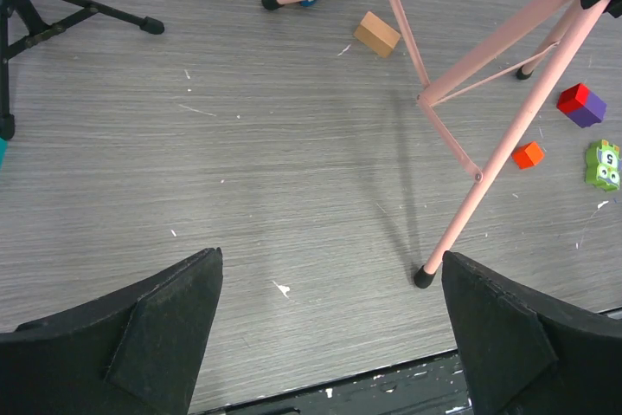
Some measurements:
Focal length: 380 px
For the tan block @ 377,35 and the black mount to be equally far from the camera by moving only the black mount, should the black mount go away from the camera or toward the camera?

Away from the camera

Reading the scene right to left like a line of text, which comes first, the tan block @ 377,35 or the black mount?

The tan block

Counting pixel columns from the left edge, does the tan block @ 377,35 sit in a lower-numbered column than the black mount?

No

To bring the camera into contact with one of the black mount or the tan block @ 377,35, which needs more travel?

The tan block

